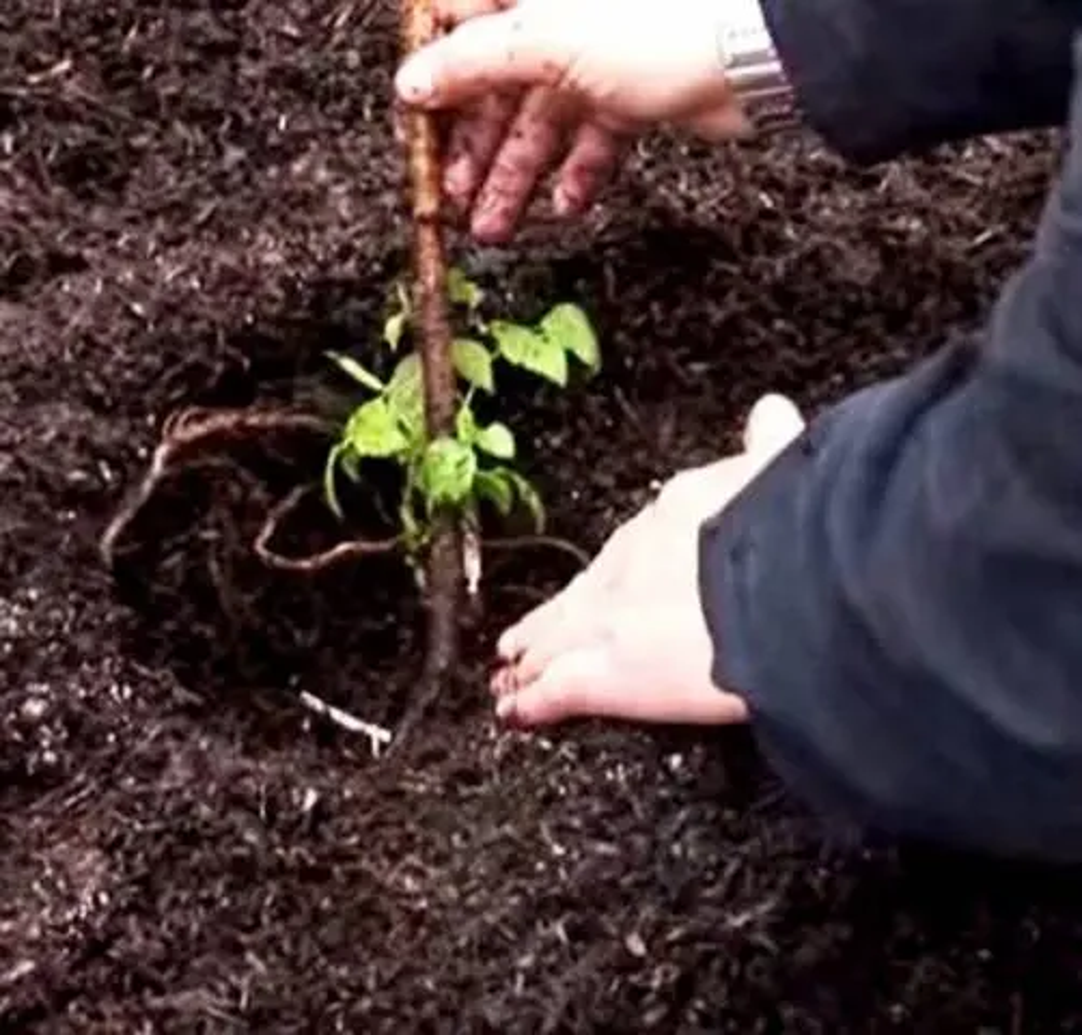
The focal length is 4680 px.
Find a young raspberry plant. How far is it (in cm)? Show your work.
Pixel: (473, 438)
Endpoints: (341, 516), (563, 302)
Size in pixels = √((563 - 341)² + (516 - 302)²) = 308 px
Real size ≈ 11.9 cm
Depth = focal length · real size / size in pixels = 4680 · 11.9 / 308 = 180.8 cm
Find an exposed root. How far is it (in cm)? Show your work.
Pixel: (190, 445)
Endpoints: (100, 544), (309, 415)
Size in pixels = √((309 - 100)² + (544 - 415)²) = 246 px
Real size ≈ 9.6 cm
Depth = focal length · real size / size in pixels = 4680 · 9.6 / 246 = 182.6 cm
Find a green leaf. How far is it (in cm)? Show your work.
Pixel: (408, 395)
Endpoints: (406, 356), (410, 438)
Size in pixels = √((410 - 406)² + (438 - 356)²) = 82 px
Real size ≈ 3.2 cm
Depth = focal length · real size / size in pixels = 4680 · 3.2 / 82 = 182.6 cm
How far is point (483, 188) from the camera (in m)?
1.807
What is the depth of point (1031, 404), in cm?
142.4
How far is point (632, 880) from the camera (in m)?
1.683
